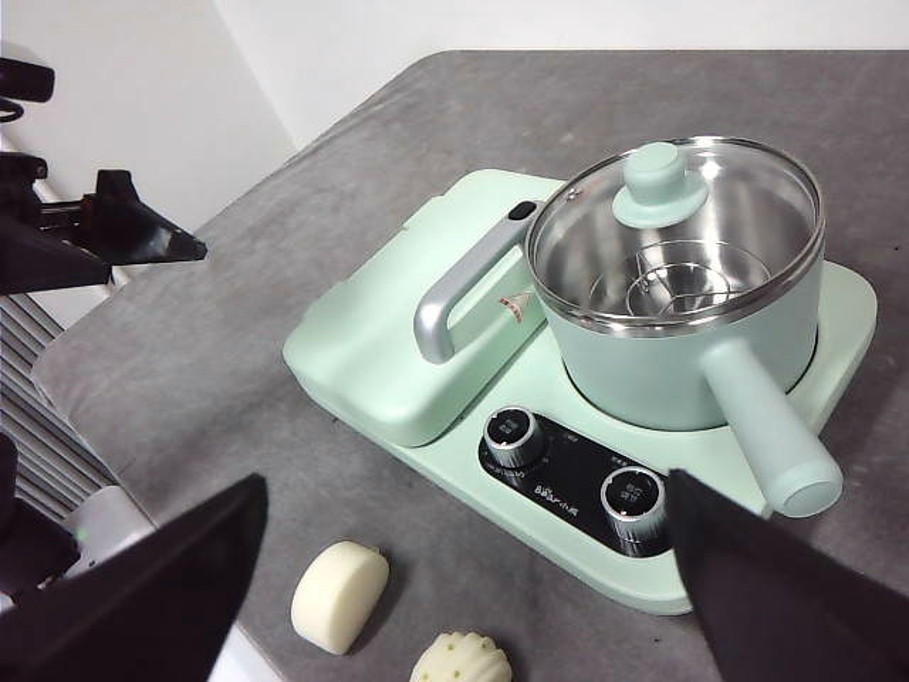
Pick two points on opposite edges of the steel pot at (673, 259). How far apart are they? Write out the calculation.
Actual size ≈ 17.3 cm
Edge pixels: (621, 418), (742, 139)
Size in the image = √((742 - 621)² + (418 - 139)²) = 304 px
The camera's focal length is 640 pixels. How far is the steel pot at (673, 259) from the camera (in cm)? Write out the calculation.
Distance = focal length × actual size / size in the image = 640 × 17.3 / 304 = 36.4 cm
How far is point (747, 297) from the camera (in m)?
0.30
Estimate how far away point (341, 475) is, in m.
0.50
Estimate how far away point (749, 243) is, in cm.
36.1
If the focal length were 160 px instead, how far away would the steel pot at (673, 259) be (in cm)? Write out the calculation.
Distance = focal length × actual size / size in the image = 160 × 17.3 / 304 = 9.1 cm
